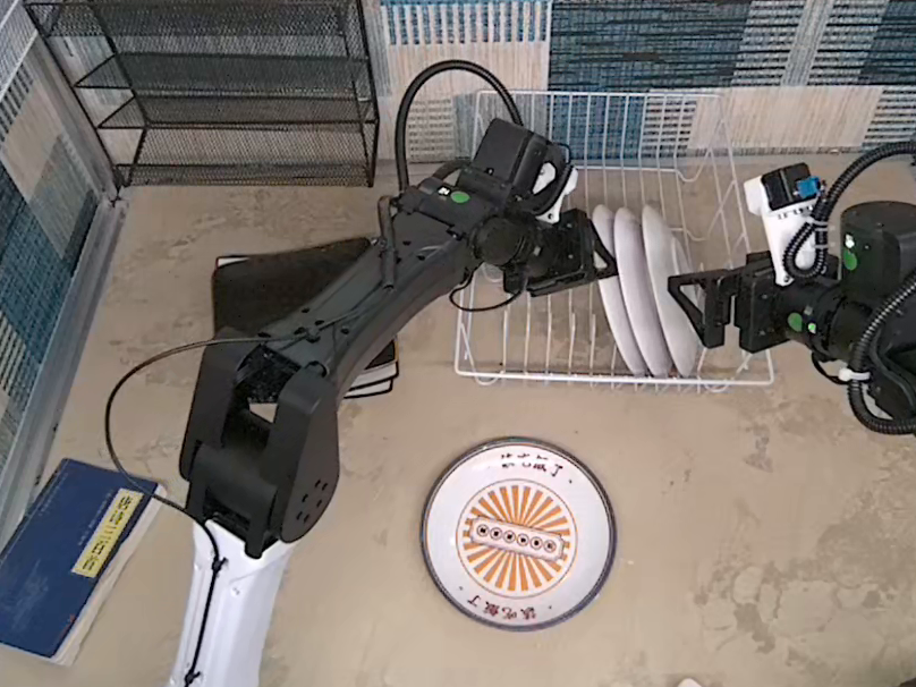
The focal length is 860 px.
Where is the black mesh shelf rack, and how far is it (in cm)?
(196, 56), 111.2 cm
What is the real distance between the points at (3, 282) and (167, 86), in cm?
32.4
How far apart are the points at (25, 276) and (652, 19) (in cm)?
84.4
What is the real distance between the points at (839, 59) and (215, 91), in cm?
83.5
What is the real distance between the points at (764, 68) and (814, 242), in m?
0.540
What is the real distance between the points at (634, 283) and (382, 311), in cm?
36.3
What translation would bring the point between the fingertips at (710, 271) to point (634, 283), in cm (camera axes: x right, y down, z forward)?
-5.3, 1.6, 10.2
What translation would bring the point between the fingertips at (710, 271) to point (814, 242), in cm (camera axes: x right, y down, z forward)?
5.3, -2.6, -11.3
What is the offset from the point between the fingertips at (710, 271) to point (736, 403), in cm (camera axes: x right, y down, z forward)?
7.9, 15.5, 19.0
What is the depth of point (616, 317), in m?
0.887
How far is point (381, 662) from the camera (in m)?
0.818
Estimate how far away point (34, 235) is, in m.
1.082
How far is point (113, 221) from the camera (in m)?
1.203
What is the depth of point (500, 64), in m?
1.145
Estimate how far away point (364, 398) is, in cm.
98.6
